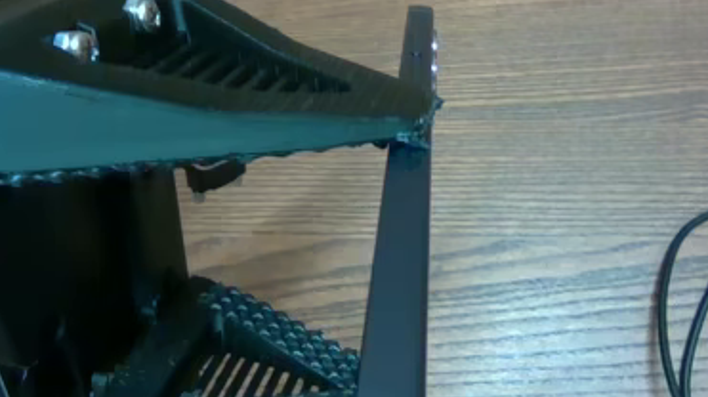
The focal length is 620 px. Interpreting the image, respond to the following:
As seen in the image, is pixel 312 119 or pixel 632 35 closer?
pixel 312 119

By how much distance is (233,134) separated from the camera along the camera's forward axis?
0.10m

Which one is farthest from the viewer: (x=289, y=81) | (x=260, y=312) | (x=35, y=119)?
(x=260, y=312)

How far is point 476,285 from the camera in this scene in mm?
357

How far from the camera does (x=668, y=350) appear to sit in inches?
12.60

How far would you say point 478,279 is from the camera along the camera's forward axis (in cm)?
35.8

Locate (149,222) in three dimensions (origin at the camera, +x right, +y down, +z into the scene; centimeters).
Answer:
(-5.5, 0.7, 17.0)

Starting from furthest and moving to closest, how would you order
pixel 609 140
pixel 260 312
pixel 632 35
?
pixel 632 35, pixel 609 140, pixel 260 312

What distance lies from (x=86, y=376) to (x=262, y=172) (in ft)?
0.86

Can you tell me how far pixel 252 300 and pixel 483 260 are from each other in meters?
0.21

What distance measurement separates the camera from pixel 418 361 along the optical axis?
0.07 m

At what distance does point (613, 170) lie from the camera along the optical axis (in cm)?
37.2

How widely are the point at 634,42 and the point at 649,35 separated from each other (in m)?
0.01

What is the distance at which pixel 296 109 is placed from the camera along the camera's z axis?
0.349 feet

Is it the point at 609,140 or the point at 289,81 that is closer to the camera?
the point at 289,81

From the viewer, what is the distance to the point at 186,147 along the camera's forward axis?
0.10 meters

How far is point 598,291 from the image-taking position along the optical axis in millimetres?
344

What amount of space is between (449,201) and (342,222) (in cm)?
6.7

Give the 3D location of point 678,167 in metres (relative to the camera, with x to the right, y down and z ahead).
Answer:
(0.195, -0.019, 0.366)

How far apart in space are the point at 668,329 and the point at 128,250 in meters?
0.29

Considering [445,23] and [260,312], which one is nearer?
[260,312]

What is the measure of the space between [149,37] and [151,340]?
8.6cm

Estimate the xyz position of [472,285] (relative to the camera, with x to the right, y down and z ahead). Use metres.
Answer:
(0.069, 0.050, 0.357)
